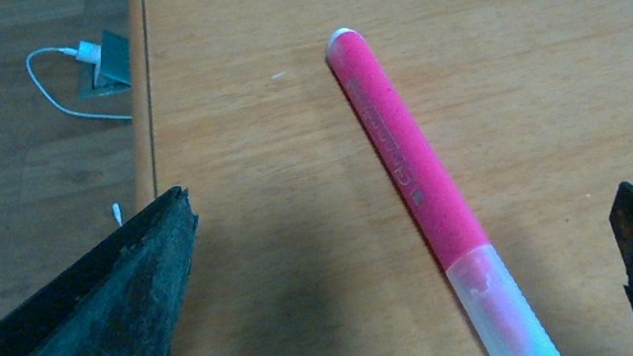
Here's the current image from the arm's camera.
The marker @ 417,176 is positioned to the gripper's right.
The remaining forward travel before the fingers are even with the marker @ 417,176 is 0.045 m.
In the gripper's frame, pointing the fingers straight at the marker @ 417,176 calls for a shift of 0.013 m right and 0.025 m down.
